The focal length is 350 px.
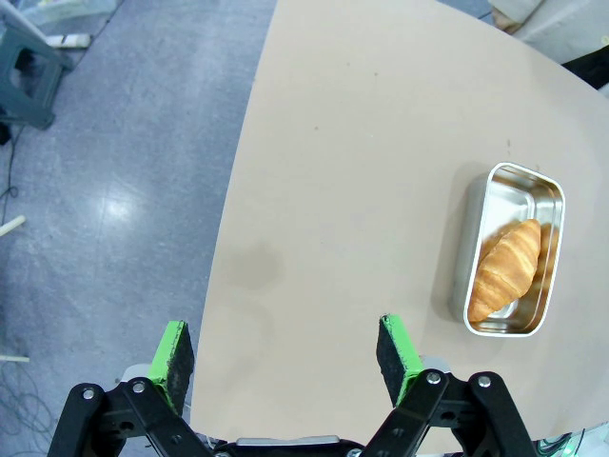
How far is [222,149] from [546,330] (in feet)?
3.573

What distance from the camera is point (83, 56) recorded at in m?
1.128

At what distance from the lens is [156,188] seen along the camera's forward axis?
116.1 centimetres

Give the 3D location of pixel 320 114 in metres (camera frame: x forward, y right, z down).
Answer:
(0.355, 0.017, -0.126)

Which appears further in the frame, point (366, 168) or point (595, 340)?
point (595, 340)

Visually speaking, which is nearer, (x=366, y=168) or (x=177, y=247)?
(x=366, y=168)

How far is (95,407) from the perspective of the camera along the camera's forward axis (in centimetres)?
7.3

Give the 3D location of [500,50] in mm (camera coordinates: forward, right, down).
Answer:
(373, 266, -248)

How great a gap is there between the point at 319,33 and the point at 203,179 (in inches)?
35.42

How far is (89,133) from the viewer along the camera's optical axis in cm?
114.6

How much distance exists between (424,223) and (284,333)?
19.7cm

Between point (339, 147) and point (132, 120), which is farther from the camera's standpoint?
point (132, 120)

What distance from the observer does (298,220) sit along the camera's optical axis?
1.175 ft

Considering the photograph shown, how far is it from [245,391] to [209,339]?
2.92 inches

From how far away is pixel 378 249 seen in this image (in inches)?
14.46

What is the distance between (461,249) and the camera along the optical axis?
0.370 metres

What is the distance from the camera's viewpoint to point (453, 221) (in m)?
0.374

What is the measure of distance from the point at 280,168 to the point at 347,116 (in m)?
0.093

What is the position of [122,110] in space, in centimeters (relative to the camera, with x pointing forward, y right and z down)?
(114.8, -70.0, -46.9)

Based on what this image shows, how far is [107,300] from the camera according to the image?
3.829ft

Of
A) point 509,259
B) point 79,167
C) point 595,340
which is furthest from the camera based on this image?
point 79,167

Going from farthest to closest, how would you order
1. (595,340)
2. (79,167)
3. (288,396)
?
1. (79,167)
2. (595,340)
3. (288,396)

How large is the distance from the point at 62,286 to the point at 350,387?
130.5 centimetres
